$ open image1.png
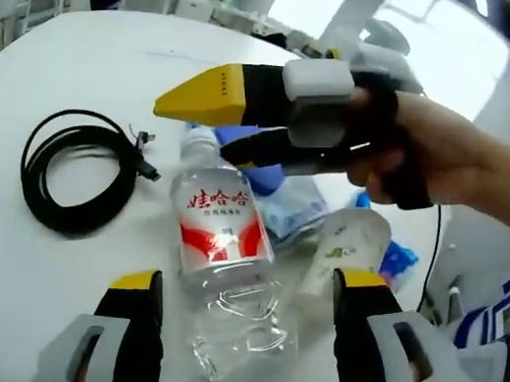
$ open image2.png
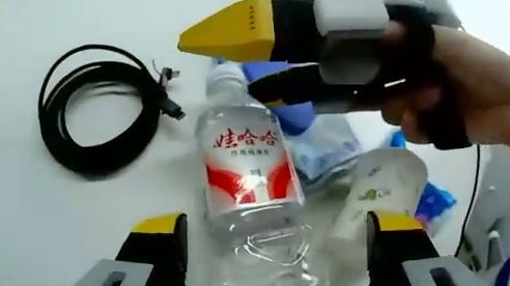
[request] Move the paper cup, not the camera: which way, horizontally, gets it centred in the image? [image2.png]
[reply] Left.
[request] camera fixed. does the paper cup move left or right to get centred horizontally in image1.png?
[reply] Left.
